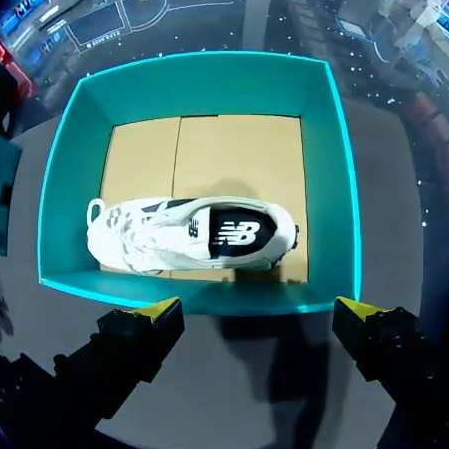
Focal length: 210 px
the shoe seen at [144, 235] width (centimetres) = 7.1
foreground pick, the shoe seen at [144, 235] vs the box seen at [235, 85] = shoe
